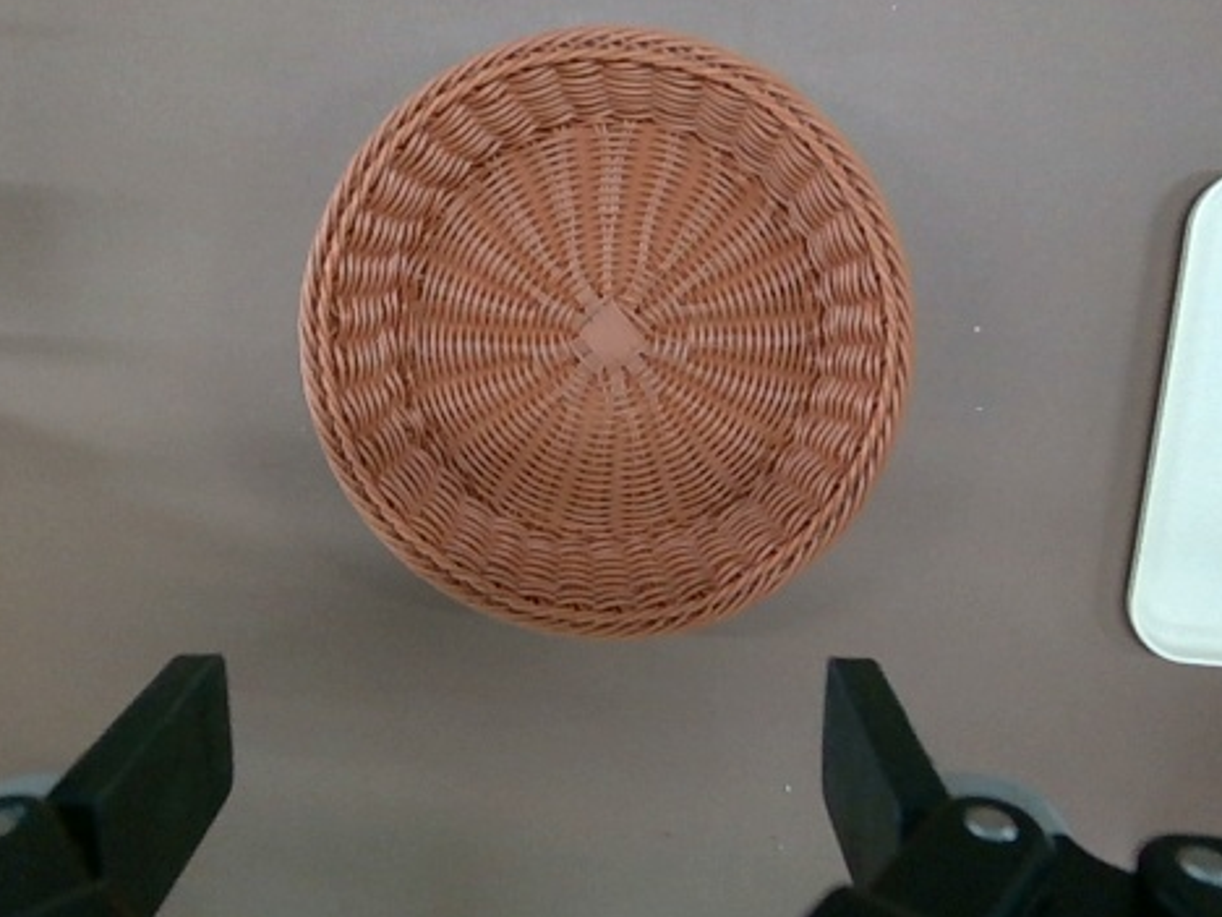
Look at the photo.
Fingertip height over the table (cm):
37.8
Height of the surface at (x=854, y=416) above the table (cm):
4.4
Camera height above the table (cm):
53.4
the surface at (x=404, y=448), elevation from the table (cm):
2.7
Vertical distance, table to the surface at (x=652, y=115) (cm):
1.9
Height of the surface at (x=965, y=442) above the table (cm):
0.0
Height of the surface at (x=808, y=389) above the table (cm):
1.8
